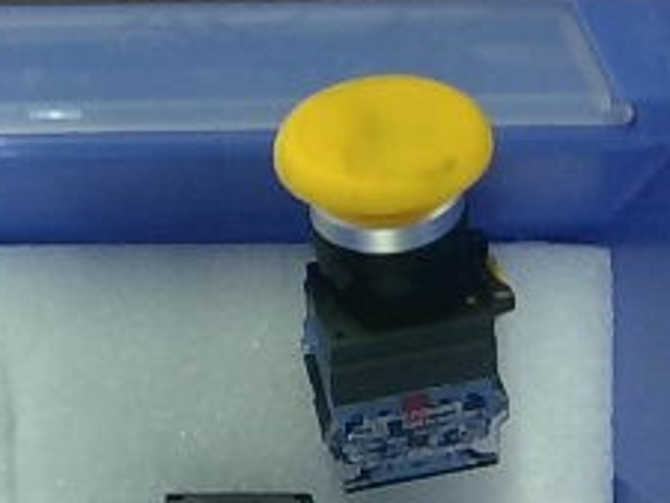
Edge to edge, the yellow button located at (376, 150) spans 4 cm.
The image puts the yellow button located at (376, 150) at a depth of 24 cm.
